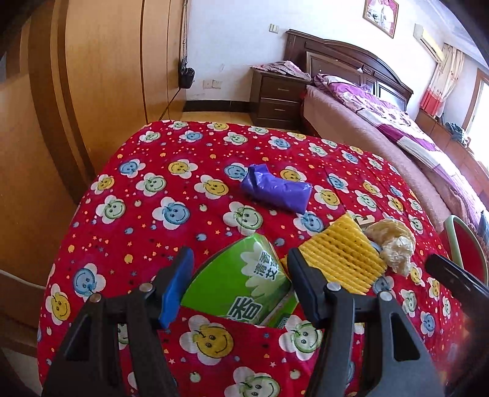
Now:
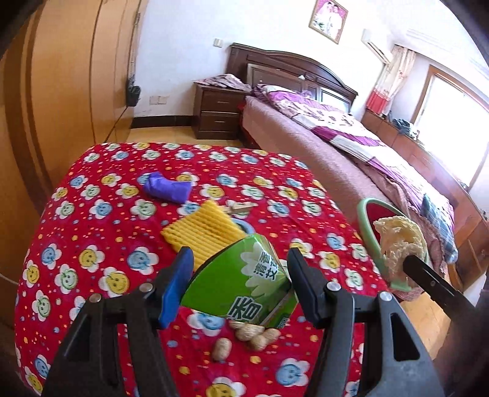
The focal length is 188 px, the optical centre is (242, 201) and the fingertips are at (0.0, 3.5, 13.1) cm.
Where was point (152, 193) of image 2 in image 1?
[255, 194]
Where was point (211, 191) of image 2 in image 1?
[324, 196]
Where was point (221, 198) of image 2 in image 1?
[338, 208]
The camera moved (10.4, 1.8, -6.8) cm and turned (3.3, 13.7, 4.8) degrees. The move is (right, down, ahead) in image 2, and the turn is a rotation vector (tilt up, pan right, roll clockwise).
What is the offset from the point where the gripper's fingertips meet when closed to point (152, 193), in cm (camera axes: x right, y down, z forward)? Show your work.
Match in image 1: (255, 194)
Lens distortion: too large to triangulate
Depth ≈ 26.6 cm
Right of the camera ≈ -13.9 cm
Down from the camera ≈ -1.4 cm
From the fingertips = (right, down, depth) − fingertips = (-13.9, -1.4, 26.6) − (0.0, 3.5, 13.1) = (-13.9, -4.9, 13.5) cm
Between the fingers? no
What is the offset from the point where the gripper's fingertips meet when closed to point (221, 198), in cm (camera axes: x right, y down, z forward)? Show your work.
Match in image 1: (338, 208)
Lens distortion: too large to triangulate
Depth ≈ 31.0 cm
Right of the camera = (x − centre x) × depth ÷ focal length = (221 − 242) × 31.0 ÷ 188 = -3.5 cm
Down from the camera = (y − centre y) × depth ÷ focal length = (198 − 201) × 31.0 ÷ 188 = -0.5 cm
From the fingertips = (right, down, depth) − fingertips = (-3.5, -0.5, 31.0) − (0.0, 3.5, 13.1) = (-3.5, -4.0, 17.9) cm
Between the fingers? no
